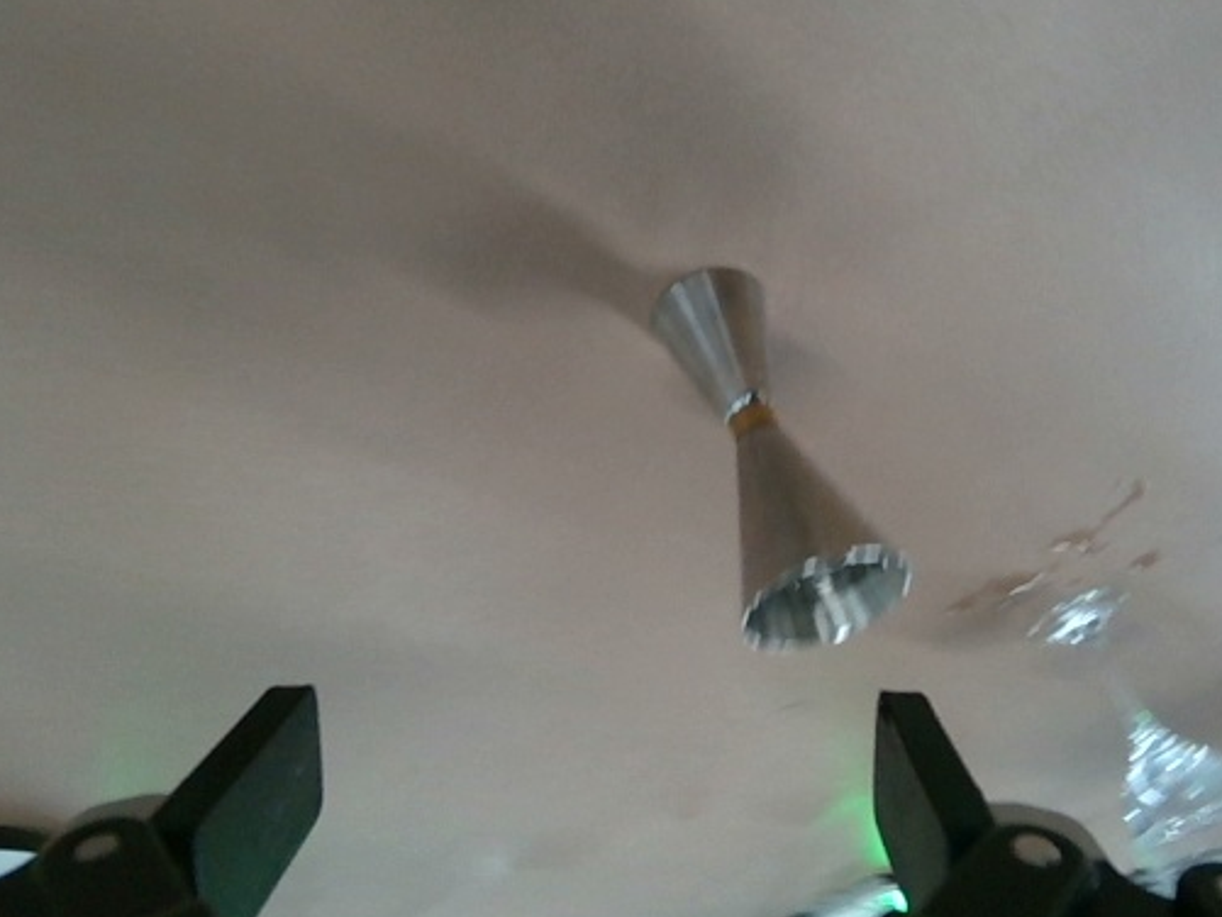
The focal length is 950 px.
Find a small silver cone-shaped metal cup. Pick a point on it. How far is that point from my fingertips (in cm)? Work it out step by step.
Where the fingertips would meet: pixel (597, 745), depth ≈ 16.4 cm
Small silver cone-shaped metal cup: pixel (706, 318), depth ≈ 31.4 cm
Ahead = object depth − fingertip depth = 31.4 − 16.4 = 15.0 cm
Right of the fingertips ≈ 2.7 cm
Down from the fingertips ≈ -8.5 cm
Straight-line distance = √(ahead² + right² + down²) = √(15.0² + 2.7² + (-8.5)²) = 17.5 cm
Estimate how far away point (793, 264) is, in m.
0.318
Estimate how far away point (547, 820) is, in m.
0.672
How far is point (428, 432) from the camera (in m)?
0.335
